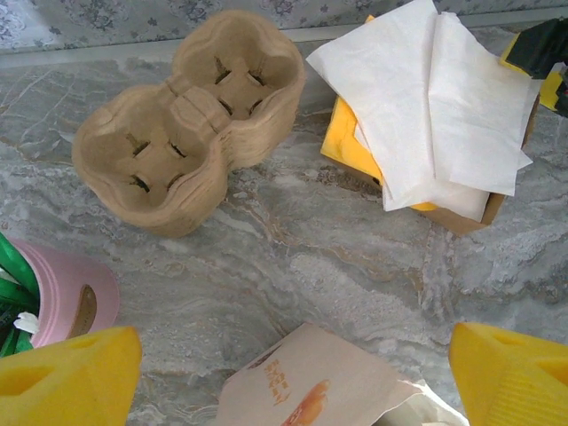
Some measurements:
Moving straight along its axis, the tool tip reaches the level of the pink cup at (x=75, y=287) after 15.4 cm.
To center on the pink cup at (x=75, y=287), the arm must translate left.
